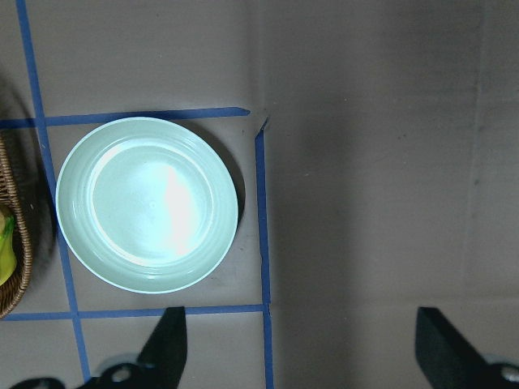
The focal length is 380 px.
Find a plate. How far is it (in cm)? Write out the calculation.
Pixel: (147, 203)
Edge pixels: (57, 205), (237, 205)
Size in pixels = 237 - 57 = 180 px
True size ≈ 19.4 cm
Depth = focal length · true size / size in pixels = 380 · 19.4 / 180 = 41.0 cm
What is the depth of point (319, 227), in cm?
44.4
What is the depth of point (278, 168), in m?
0.426
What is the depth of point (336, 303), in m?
0.470
